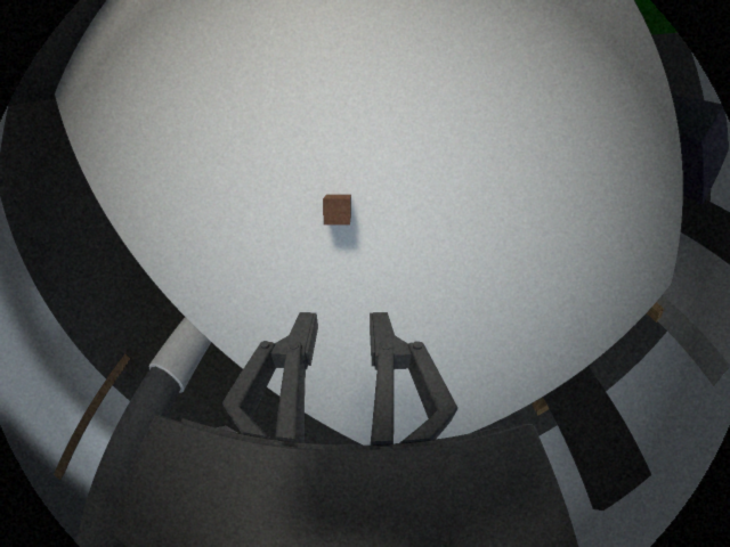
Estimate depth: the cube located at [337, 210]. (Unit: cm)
20.6 centimetres
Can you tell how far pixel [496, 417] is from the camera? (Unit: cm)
45.3 centimetres
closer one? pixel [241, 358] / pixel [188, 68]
Pixel [188, 68]
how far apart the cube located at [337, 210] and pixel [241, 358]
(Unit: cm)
27.8 centimetres
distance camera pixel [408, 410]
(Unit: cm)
40.2 centimetres
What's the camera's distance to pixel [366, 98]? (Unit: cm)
17.9 centimetres
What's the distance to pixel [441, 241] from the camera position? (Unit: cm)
24.6 centimetres
